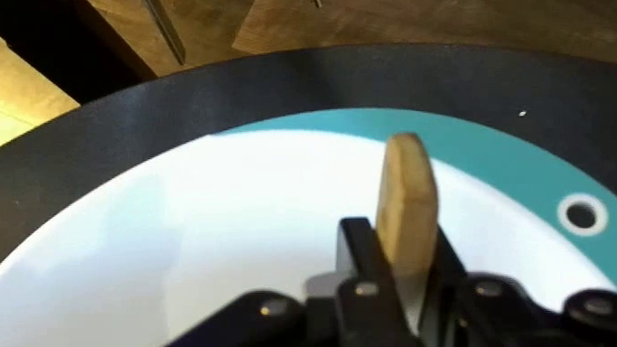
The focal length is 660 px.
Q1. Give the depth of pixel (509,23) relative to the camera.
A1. Looks like 127.0 cm.

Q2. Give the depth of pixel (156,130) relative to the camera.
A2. Looks like 45.2 cm.

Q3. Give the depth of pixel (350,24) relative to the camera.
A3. Looks like 134.6 cm.

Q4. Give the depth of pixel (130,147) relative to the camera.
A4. Looks like 45.2 cm.

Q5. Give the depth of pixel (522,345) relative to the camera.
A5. Looks like 10.3 cm.

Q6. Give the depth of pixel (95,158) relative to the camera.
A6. Looks like 45.5 cm.

